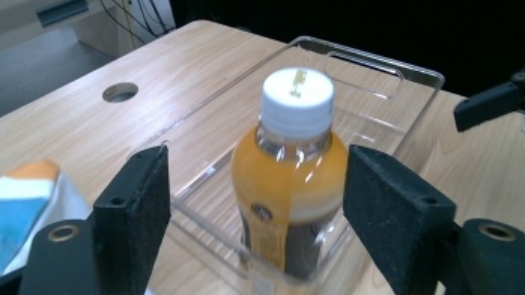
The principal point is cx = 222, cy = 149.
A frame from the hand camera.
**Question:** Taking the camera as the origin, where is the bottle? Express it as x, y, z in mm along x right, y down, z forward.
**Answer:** 29, 4, 142

